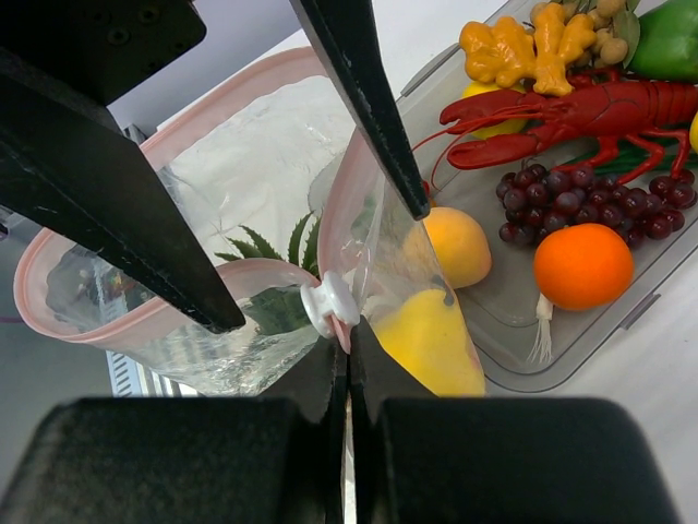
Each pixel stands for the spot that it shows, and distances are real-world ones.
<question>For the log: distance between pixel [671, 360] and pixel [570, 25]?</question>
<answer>0.333m</answer>
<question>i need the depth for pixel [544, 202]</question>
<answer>0.395m</answer>
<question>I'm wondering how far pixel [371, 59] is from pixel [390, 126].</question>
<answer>0.014m</answer>
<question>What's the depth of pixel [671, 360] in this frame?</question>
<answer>0.355m</answer>
